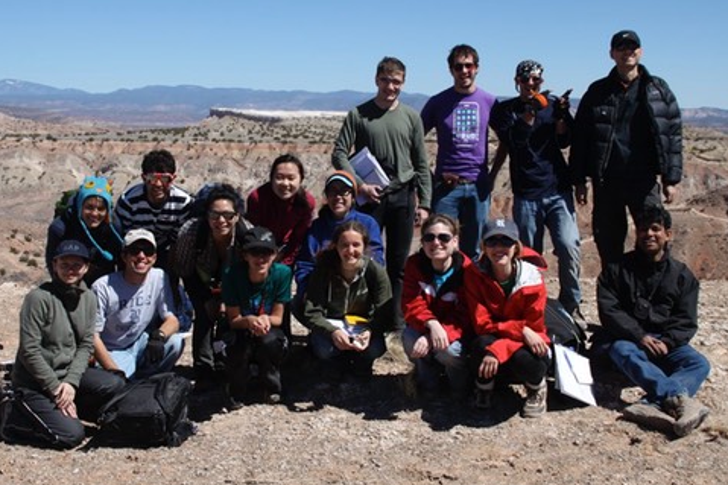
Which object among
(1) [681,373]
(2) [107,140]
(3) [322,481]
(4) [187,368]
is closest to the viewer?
(3) [322,481]

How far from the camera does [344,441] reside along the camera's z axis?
5142 millimetres

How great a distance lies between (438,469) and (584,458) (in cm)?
89

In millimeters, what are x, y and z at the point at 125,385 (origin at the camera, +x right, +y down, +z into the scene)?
(-1532, 917, 5109)

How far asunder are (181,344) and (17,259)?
63.8ft

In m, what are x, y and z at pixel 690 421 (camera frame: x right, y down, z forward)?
(2.03, 1.11, 5.01)

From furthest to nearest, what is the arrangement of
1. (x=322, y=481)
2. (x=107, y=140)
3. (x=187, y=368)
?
(x=107, y=140) → (x=187, y=368) → (x=322, y=481)

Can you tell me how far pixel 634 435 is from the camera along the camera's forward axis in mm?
5085

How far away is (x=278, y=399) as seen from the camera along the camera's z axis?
18.7 feet

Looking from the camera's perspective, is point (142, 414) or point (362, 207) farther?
point (362, 207)

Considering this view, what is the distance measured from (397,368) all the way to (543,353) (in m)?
1.54

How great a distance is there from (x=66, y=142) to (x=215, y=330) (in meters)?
55.5

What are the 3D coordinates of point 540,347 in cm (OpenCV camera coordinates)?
(112, 67, 511)

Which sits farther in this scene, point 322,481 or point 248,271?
point 248,271

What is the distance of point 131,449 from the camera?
4.95 metres

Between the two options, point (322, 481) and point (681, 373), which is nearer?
point (322, 481)

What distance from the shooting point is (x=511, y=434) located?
5.17m

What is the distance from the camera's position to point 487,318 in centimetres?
522

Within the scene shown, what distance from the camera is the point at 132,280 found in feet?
17.6

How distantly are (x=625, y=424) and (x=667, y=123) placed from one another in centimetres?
227

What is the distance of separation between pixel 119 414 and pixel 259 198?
5.85 feet

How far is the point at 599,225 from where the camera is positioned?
6.37 metres

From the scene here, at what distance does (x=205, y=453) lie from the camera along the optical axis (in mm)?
4917
